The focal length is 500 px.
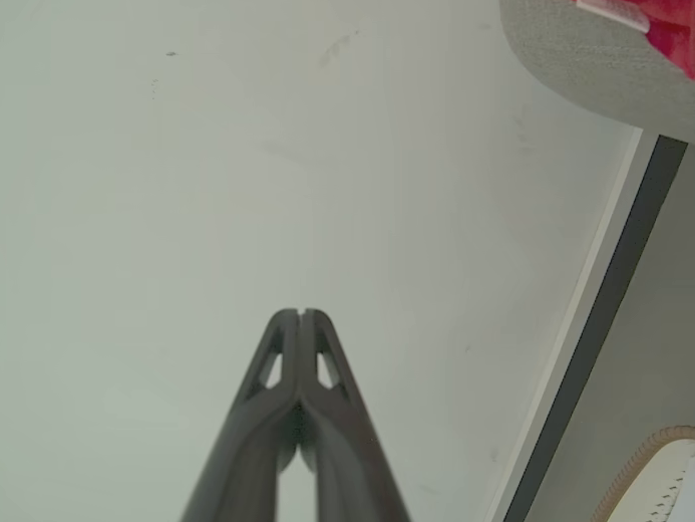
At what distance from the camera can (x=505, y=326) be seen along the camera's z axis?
678 millimetres

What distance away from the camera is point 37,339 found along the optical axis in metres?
0.60

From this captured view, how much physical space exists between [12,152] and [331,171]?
35.4 centimetres

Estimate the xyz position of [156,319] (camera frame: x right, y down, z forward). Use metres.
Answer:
(-0.247, 0.076, 0.607)

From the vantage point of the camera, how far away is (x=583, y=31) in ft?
0.96

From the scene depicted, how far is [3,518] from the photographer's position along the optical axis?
69.3 centimetres

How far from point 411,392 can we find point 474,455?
16.9 cm

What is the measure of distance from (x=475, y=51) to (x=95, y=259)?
19.42 inches

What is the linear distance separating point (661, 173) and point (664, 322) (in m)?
0.19

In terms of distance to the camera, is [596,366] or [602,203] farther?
[596,366]

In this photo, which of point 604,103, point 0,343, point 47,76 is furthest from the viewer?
point 0,343

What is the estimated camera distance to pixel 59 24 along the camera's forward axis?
0.48 m

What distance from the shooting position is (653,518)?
1.518 feet

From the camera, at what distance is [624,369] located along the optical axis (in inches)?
27.49

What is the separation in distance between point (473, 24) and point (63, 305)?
1.894ft

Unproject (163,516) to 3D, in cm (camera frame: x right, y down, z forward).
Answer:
(-29.4, 40.9, 72.7)

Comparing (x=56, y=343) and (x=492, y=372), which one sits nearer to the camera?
(x=56, y=343)

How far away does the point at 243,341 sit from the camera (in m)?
0.63

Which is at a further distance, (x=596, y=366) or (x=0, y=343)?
(x=596, y=366)

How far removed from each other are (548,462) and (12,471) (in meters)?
0.83

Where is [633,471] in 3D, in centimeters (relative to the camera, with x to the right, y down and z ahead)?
(25.4, 18.8, 43.7)

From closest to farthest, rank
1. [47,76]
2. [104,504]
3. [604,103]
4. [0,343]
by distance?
[604,103] < [47,76] < [0,343] < [104,504]

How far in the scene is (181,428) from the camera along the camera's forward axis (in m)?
0.67
